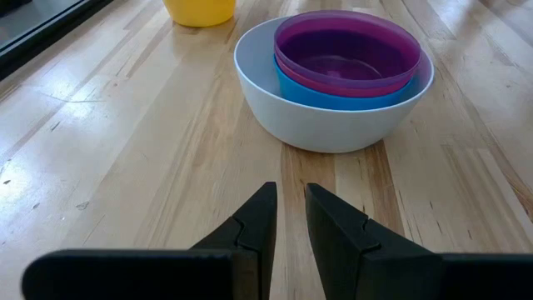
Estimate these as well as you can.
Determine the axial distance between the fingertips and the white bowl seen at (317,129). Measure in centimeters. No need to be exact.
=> 9 cm.
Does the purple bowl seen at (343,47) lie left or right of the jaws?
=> Right.
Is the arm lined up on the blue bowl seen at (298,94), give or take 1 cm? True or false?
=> False.
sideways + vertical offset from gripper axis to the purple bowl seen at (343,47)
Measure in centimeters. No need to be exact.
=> Right by 7 cm; up by 6 cm.
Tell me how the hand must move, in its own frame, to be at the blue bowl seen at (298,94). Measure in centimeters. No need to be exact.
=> Right by 1 cm; up by 3 cm; forward by 11 cm.
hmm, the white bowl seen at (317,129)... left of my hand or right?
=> Right.
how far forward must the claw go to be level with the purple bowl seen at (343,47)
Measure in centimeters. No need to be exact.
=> 20 cm.
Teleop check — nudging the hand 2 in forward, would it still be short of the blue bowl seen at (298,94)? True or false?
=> True.
